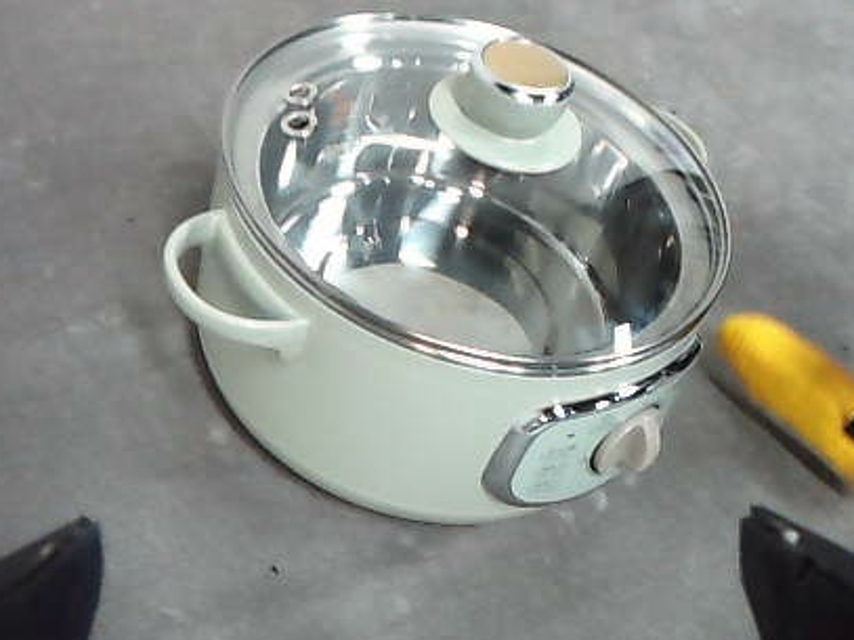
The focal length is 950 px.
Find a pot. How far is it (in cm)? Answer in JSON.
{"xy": [464, 246], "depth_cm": 55.6}
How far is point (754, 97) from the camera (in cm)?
81.4
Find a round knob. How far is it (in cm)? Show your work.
Pixel: (628, 450)
Edge pixels: (596, 471), (660, 428)
Size in pixels = sqrt((660 - 596)^2 + (471 - 428)^2) = 77 px
Real size: about 3.4 cm
Distance from the camera = focal length * real size / size in pixels = 950 * 3.4 / 77 = 41.9 cm
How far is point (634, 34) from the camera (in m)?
0.838
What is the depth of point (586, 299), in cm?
53.2
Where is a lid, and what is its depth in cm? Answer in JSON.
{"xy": [422, 244], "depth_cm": 55.8}
